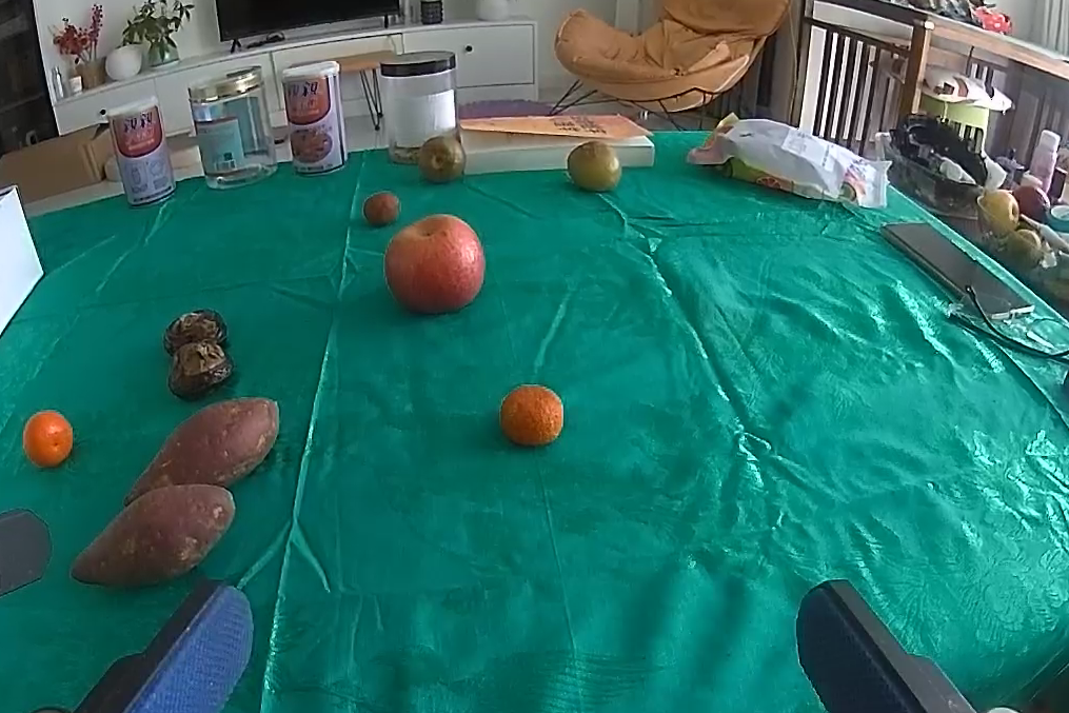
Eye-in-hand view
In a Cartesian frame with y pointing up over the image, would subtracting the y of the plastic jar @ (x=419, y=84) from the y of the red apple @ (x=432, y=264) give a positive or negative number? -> negative
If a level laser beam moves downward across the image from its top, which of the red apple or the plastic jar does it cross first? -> the plastic jar
